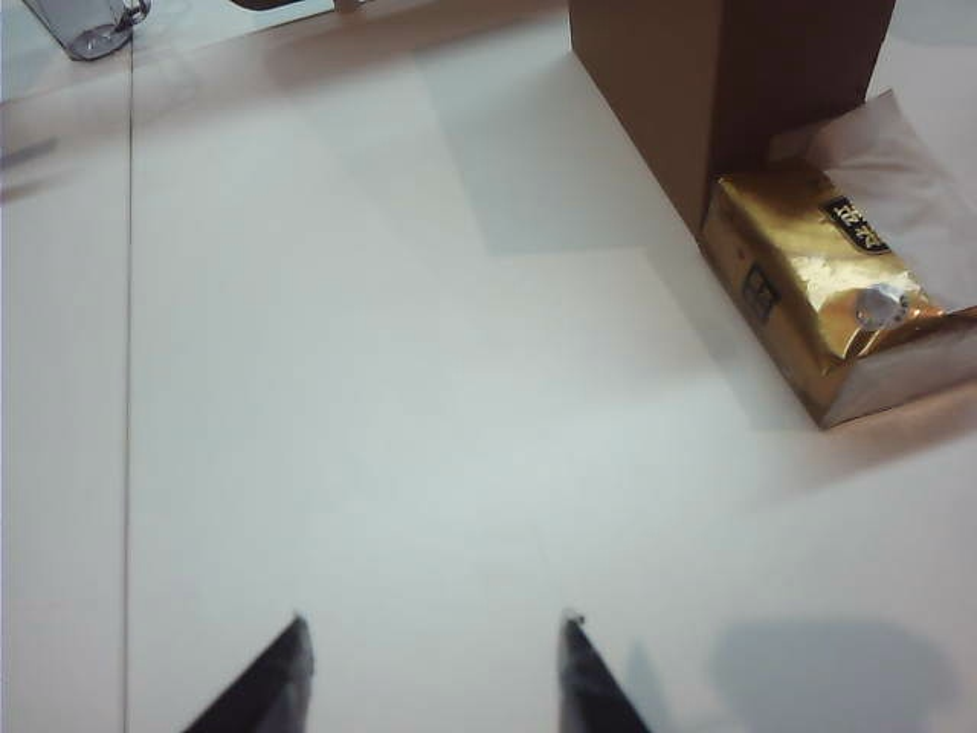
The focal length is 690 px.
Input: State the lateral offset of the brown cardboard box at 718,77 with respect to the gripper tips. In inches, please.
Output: 4.4 in right, more or less.
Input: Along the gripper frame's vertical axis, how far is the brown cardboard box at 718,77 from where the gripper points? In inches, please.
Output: You'd move 1.6 in up.
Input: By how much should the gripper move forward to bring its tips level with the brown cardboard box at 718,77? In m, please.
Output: Approx. 0.298 m.
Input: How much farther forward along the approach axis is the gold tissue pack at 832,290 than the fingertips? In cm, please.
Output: Around 23.8 cm forward.
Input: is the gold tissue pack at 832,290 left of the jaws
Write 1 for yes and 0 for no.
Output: 0
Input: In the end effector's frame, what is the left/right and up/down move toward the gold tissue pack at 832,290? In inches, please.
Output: It's 6.3 in right and 1.8 in down.
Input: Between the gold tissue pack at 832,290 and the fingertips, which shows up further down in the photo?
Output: In the photo, the fingertips appear further down.
